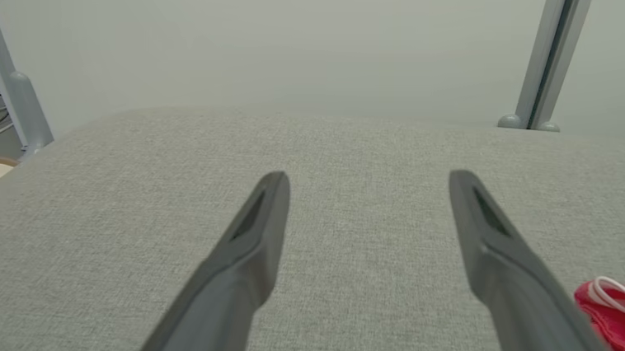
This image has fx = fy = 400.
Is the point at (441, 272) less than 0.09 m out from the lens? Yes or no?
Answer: no
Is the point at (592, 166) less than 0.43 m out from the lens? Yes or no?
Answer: yes
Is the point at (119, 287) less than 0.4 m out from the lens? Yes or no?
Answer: yes
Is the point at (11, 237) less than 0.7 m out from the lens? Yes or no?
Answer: yes
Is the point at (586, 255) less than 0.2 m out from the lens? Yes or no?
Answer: no
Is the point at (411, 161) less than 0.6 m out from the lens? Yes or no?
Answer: yes
